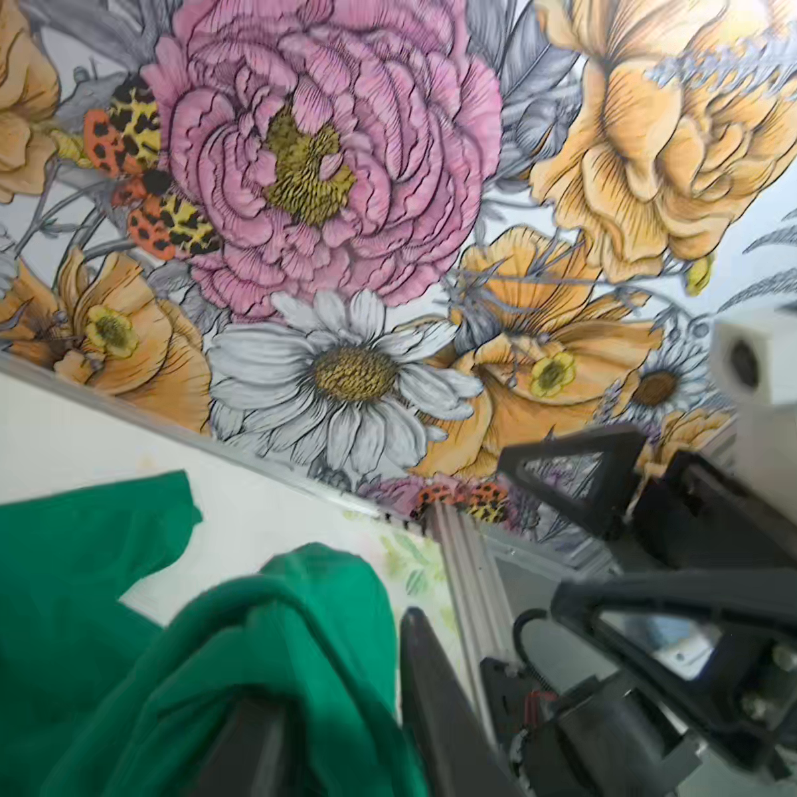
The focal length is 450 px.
Looking at the image, does the green cloth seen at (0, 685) sit to the right of the end effector? Write 1 for yes and 0 for no. 0
In the gripper's own coordinates, how far up or down is the green cloth from its approach axis? A rough figure will do. Answer in a sentence. The vertical component of the green cloth's offset from the gripper axis, in the wrist image, is 200 millimeters down.
How far must the end effector move forward until its tips are level with the green cloth? A rough figure will do. Answer in a sentence. Only counting the approach direction, the green cloth is forward of the fingertip plane by 116 millimeters.
